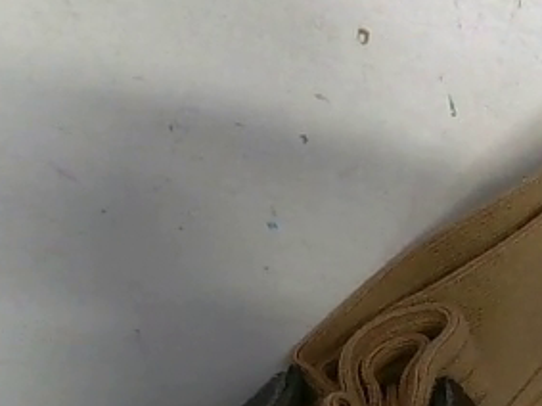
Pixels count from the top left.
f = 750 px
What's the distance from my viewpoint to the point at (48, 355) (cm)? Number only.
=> 13.1
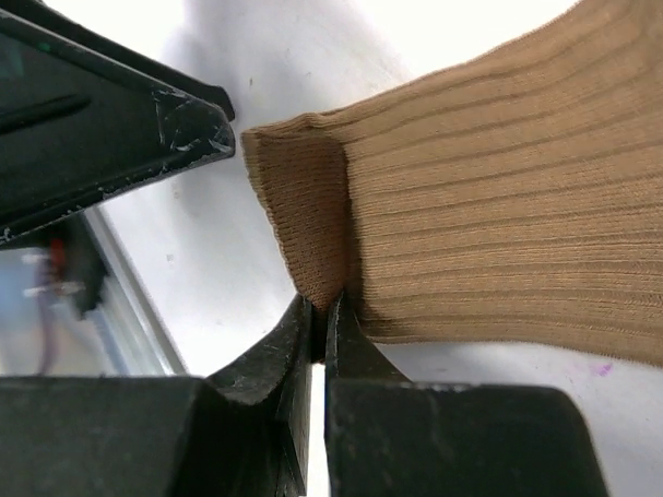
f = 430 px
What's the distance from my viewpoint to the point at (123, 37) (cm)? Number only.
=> 25.0
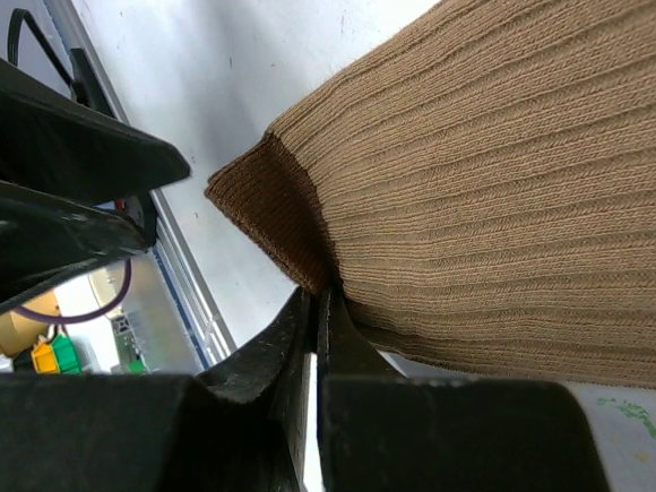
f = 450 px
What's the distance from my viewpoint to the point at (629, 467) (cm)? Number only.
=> 8.4
